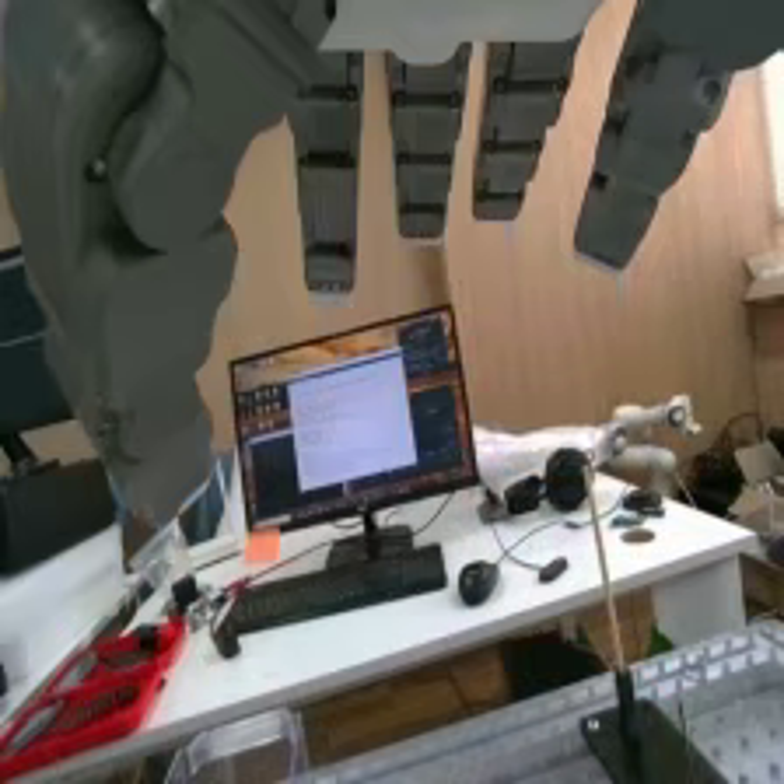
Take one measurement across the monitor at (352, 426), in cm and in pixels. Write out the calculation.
Real size ~ 52.6 cm
Opposite edges: (239, 444), (467, 408)
Size in pixels = sqrt((467 - 239)**2 + (444 - 408)**2) = 231 px
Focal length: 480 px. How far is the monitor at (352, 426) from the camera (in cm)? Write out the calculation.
Depth = focal length * real size / size in pixels = 480 * 52.6 / 231 = 109.3 cm
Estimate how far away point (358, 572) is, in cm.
97.5
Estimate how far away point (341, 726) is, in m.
1.792
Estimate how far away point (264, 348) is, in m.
2.675
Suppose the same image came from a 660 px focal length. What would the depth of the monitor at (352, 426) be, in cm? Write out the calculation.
Depth = focal length * real size / size in pixels = 660 * 52.6 / 231 = 150.3 cm
